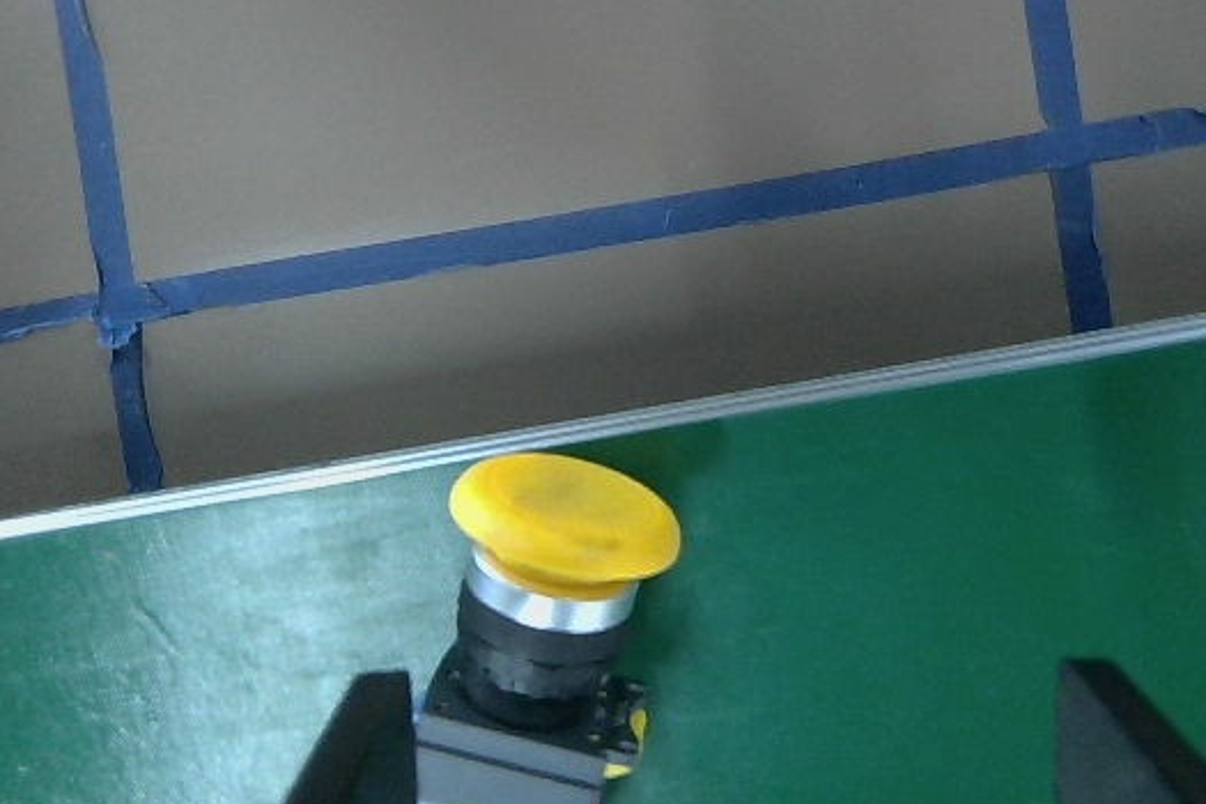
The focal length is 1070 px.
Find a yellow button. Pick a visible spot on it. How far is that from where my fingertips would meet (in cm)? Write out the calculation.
Where the fingertips would meet: pixel (726, 688), depth ≈ 16.0 cm
Yellow button: pixel (568, 527), depth ≈ 19.7 cm
Forward = object depth - fingertip depth = 19.7 - 16.0 = 3.7 cm
Right of the fingertips ≈ -2.6 cm
Down from the fingertips ≈ -1.6 cm
Straight-line distance = √(forward² + right² + down²) = √(3.7² + (-2.6)² + (-1.6)²) = 4.8 cm
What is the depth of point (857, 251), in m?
0.27
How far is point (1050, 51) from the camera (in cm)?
26.4
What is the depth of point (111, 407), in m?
0.28
